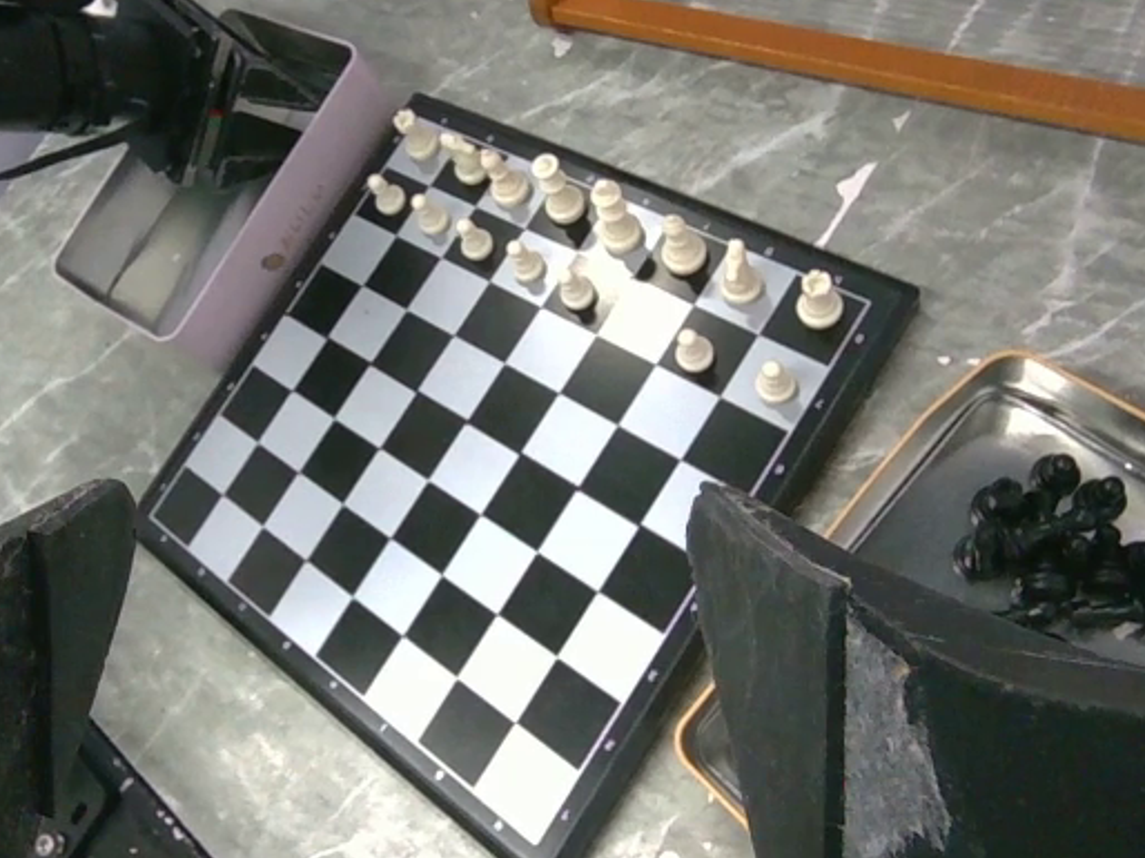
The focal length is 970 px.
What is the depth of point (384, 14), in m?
0.58
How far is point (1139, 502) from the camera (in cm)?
34.7
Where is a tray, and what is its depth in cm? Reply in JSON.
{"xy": [1021, 411], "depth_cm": 37.0}
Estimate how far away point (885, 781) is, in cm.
8.3
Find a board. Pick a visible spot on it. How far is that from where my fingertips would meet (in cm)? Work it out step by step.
Where the fingertips would meet: at (407, 511), depth ~ 14.9 cm
Board: at (451, 451), depth ~ 44.7 cm
Ahead = object depth - fingertip depth = 44.7 - 14.9 = 29.8 cm
Right of the fingertips ~ 0.9 cm
Down from the fingertips ~ 1.0 cm
Straight-line distance = sqrt(ahead**2 + right**2 + down**2) = sqrt(29.8**2 + 0.9**2 + 1.0**2) = 29.8 cm
